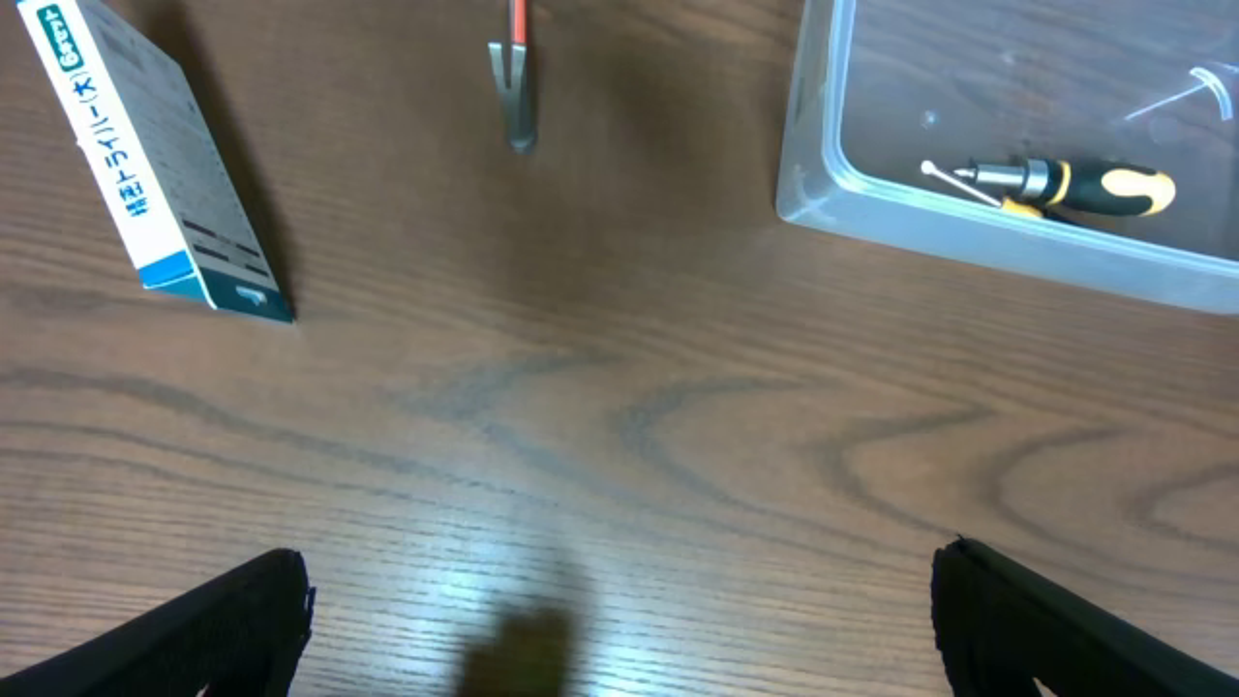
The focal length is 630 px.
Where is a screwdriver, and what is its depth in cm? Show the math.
Pixel: (1090, 186)
Endpoints: (955, 171), (1174, 195)
Size in the image = √((1174 − 955)² + (195 − 171)²) = 220 px
Physical size ≈ 12.4 cm
Depth = focal length × physical size ÷ size in the image = 630 × 12.4 ÷ 220 = 35.5 cm
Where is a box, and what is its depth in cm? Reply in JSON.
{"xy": [119, 80], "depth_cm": 25.5}
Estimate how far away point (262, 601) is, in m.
0.085
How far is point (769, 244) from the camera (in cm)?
34.9
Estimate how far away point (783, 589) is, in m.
0.335
